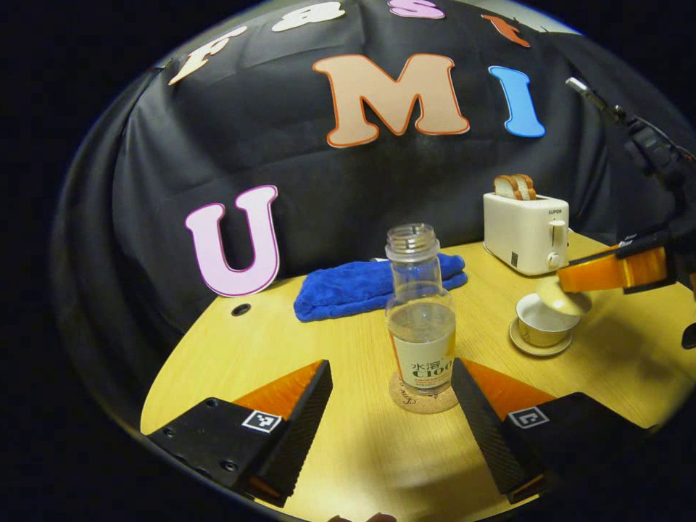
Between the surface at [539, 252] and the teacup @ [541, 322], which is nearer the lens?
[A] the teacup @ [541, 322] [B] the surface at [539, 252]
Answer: [A] the teacup @ [541, 322]
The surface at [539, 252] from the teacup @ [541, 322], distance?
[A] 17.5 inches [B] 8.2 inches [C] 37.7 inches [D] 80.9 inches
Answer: [B] 8.2 inches
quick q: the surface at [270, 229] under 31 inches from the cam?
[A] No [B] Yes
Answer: [B] Yes
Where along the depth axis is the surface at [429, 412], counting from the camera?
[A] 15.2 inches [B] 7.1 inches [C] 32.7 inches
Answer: [B] 7.1 inches
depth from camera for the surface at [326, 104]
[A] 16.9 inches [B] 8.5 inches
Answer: [A] 16.9 inches
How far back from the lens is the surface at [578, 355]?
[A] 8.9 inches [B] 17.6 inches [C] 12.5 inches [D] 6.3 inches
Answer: [D] 6.3 inches
